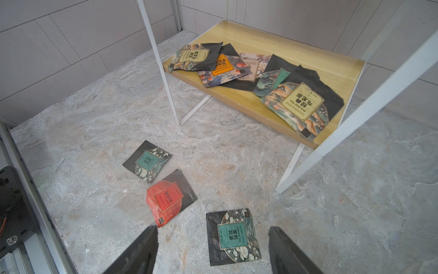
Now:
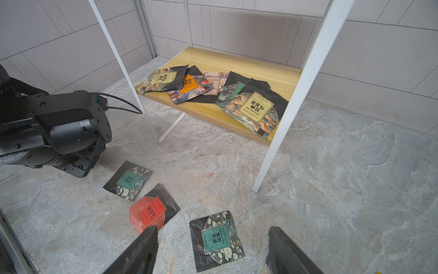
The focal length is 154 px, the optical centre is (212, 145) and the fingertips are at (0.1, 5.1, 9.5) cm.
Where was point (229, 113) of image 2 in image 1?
[270, 106]
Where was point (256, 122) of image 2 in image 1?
[301, 120]
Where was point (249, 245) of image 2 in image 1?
[267, 248]
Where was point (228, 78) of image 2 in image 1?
[269, 63]
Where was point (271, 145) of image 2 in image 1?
[318, 149]
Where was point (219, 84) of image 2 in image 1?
[258, 68]
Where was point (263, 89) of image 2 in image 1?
[312, 80]
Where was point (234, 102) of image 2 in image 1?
[276, 93]
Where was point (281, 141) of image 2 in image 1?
[331, 147]
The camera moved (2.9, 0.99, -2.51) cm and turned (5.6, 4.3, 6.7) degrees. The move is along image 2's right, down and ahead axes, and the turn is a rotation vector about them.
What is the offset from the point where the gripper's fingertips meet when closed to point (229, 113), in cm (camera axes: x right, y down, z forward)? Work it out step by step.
In image 1: (270, 106)
Lens distortion: small
Without the rotation = (270, 106) rotated by (-5.6, -4.3, -6.7) degrees = (252, 117)
Disparity in x = 252 - 229 = 23 px
Pixels from centre = 252 - 212 = 40 px
Depth = (focal length * move right - pixels from centre * move ahead) / disparity = (154 * 2.9 - 40 * (-2.51)) / 23 = (446.6 - (-100.4)) / 23 = 547 / 23 = 23.8 cm
Right of the camera ~ 2.7 cm
Down from the camera ~ -4.5 cm
Offset = (right, down, depth) - fingertips = (2.7, -4.5, 23.8) - (0.1, 5.1, 9.5) = (2.6, -9.6, 14.3) cm
If I closed now, would that point be between the fingertips? no
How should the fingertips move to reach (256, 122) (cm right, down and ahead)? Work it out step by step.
In image 1: (301, 120)
Lens distortion: small
Without the rotation = (301, 120) rotated by (-5.6, -4.3, -6.7) degrees = (283, 127)
Disparity in x = 283 - 256 = 27 px
Pixels from centre = 283 - 212 = 71 px
Depth = (focal length * move right - pixels from centre * move ahead) / disparity = (154 * 2.9 - 71 * (-2.51)) / 27 = (446.6 - (-178.21)) / 27 = 624.81 / 27 = 23.1 cm
Right of the camera ~ 6.6 cm
Down from the camera ~ -3.1 cm
Offset = (right, down, depth) - fingertips = (6.6, -3.1, 23.1) - (0.1, 5.1, 9.5) = (6.5, -8.2, 13.6) cm
If I closed now, would that point be between the fingertips? no
